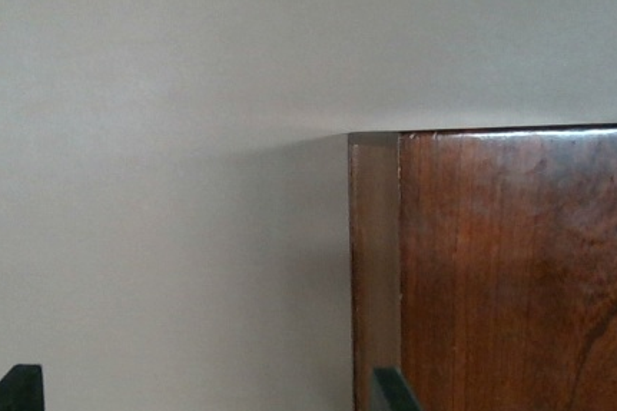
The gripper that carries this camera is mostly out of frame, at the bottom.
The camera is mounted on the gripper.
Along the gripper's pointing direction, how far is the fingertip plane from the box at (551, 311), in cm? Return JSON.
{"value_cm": 21.5}
